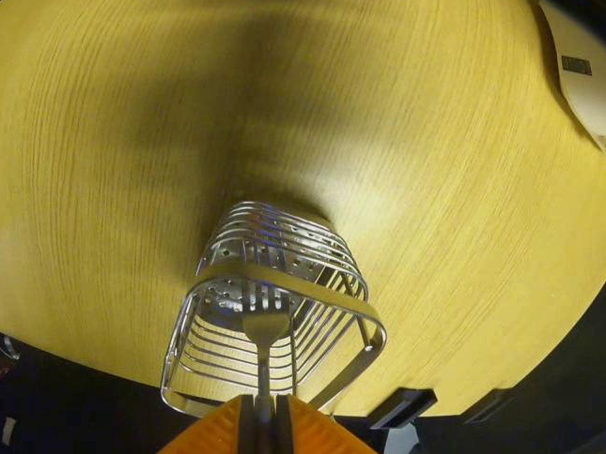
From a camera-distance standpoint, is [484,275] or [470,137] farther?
[484,275]

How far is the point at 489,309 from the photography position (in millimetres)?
228

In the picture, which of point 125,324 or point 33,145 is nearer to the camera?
point 33,145

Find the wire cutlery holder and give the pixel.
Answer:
(275, 306)

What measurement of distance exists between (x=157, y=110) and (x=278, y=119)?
6.9 cm

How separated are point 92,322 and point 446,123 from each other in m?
0.321

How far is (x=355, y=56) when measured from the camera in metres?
0.144

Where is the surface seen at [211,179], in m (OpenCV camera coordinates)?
(-0.052, -0.033, 0.172)

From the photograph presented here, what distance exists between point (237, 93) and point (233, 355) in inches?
9.01

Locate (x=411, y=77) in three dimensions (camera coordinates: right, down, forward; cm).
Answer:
(6.3, -10.1, 14.9)

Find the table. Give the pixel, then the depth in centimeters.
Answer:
(411, 165), 17.3 centimeters

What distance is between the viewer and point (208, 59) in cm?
14.1

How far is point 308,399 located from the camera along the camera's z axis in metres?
0.268

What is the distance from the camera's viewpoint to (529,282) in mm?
218

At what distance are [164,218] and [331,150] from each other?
11.0cm

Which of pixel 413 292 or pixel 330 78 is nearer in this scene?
pixel 330 78

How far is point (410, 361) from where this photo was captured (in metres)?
0.254

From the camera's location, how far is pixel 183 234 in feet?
0.607

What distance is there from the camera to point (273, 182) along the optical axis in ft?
0.575
